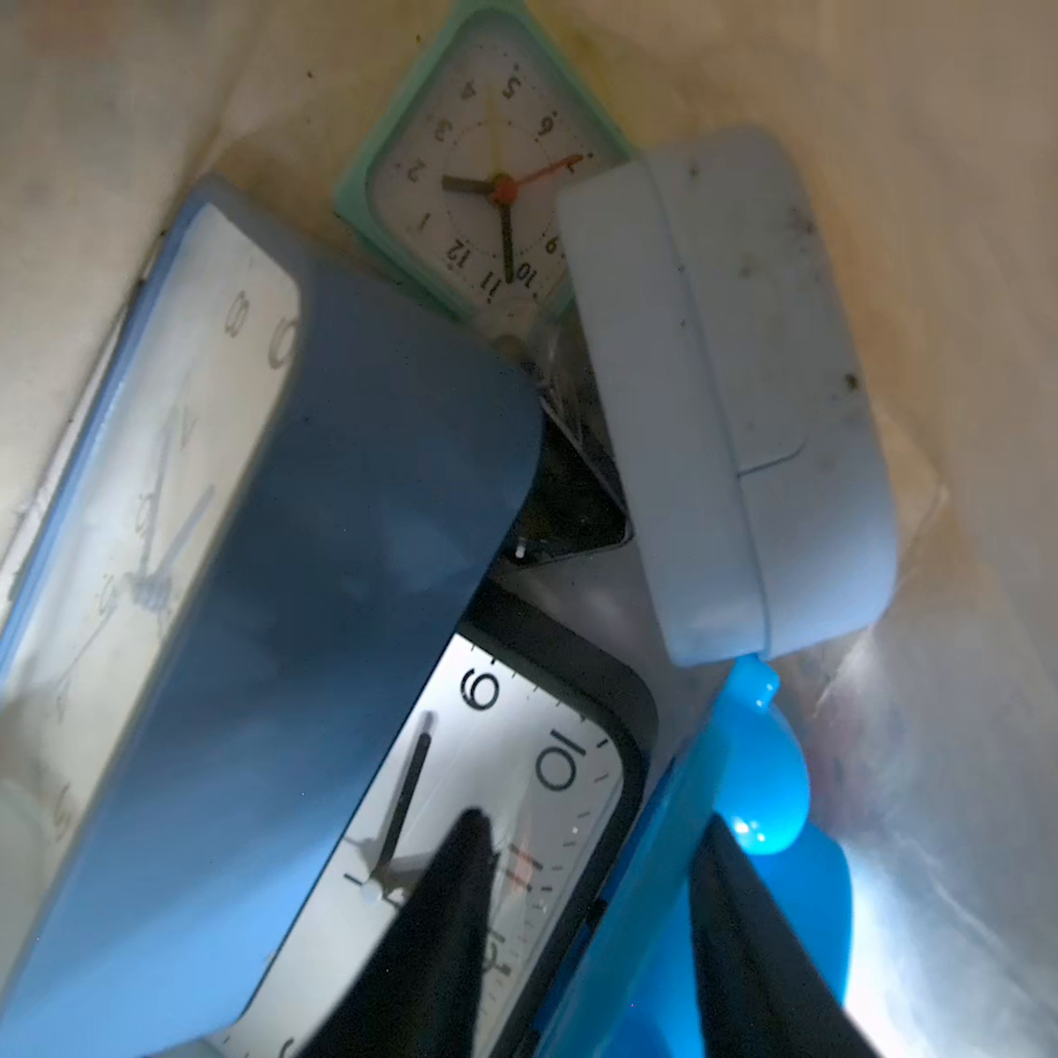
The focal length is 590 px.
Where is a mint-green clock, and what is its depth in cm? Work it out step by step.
Location: (495, 126)
Edges: (419, 283), (572, 72)
Size in the image = sqrt((572 - 419)^2 + (283 - 72)^2) = 261 px
Real size ≈ 7.4 cm
Depth = focal length * real size / size in the image = 590 * 7.4 / 261 = 16.7 cm
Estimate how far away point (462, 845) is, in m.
0.084
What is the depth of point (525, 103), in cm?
17.8
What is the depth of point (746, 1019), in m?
0.064
